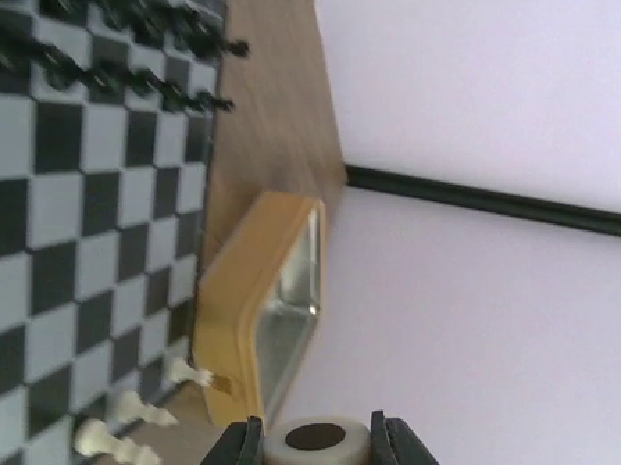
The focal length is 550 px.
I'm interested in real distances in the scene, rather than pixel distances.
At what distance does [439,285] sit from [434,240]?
0.255ft

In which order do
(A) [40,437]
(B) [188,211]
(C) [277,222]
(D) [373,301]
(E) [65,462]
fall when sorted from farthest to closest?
(D) [373,301] > (C) [277,222] > (B) [188,211] > (E) [65,462] > (A) [40,437]

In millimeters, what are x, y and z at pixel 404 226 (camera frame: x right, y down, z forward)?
(158, -9, 910)

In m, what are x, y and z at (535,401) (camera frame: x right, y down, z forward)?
(0.319, 0.240, 0.758)

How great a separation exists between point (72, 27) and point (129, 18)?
32mm

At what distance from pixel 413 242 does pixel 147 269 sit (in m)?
0.624

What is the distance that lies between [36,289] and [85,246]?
34mm

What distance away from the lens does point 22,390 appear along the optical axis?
0.246 meters

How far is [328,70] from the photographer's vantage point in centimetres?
73.0

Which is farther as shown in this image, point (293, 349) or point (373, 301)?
point (373, 301)

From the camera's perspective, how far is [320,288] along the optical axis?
0.625 m

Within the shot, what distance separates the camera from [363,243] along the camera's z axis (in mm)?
907

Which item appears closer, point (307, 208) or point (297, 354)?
point (307, 208)

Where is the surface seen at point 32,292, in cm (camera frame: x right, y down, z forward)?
(-12.3, 2.7, 24.0)

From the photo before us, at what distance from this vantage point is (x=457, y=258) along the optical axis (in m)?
0.870

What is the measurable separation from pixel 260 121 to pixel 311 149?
0.591ft

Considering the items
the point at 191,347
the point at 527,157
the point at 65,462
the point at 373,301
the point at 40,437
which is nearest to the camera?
the point at 40,437

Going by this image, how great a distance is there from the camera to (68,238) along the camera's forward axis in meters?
0.257

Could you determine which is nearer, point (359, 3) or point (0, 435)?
point (0, 435)

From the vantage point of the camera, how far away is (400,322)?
838 mm

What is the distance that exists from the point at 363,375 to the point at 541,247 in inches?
13.66

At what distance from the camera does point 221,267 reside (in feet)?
1.501

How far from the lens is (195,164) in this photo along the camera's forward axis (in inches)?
14.33
